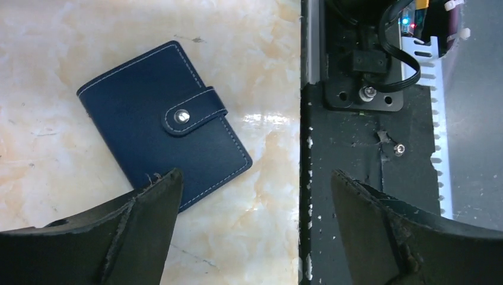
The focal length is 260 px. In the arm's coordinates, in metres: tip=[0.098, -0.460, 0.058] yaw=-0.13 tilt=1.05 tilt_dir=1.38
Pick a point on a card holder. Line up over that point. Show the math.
Card holder: pixel (156, 112)
Going straight down, the gripper lands at: (248, 178)
Offset right in the image ≈ -0.065 m
Offset up in the image ≈ 0.042 m
Image right, in the arm's axes = (cos(yaw), sin(yaw)) = (cos(-0.13), sin(-0.13)) = (0.992, -0.130)
Image up, in the arm's axes = (-sin(yaw), cos(yaw)) = (0.130, 0.992)
Move = offset right * image right + offset up * image up = -0.065 * (0.992, -0.130) + 0.042 * (0.130, 0.992) = (-0.059, 0.050) m
Target = tip + move = (0.098, -0.460) + (-0.059, 0.050) = (0.039, -0.410) m
Length of the move = sqrt((-0.059)^2 + 0.050^2) = 0.077 m
Lined up already (within 0.02 m)? 0.077 >= 0.02, so no
